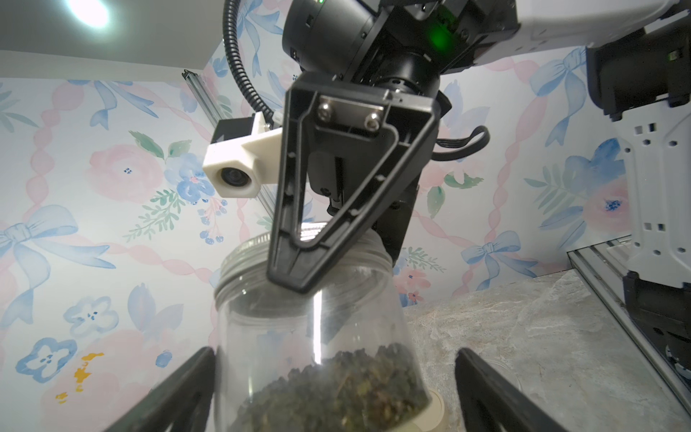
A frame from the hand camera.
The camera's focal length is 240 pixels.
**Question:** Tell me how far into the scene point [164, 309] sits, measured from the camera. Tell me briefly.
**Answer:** Depth: 53.8 cm.

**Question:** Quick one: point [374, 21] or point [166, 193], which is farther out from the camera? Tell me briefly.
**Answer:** My answer is point [166, 193].

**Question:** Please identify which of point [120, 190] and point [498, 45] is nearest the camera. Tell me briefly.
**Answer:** That's point [498, 45].

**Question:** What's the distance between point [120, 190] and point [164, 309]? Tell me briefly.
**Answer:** Estimated: 27.2 cm.

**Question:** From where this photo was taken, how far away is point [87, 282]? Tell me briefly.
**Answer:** 45.9 cm.

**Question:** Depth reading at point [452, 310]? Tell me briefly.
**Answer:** Roughly 63.7 cm.

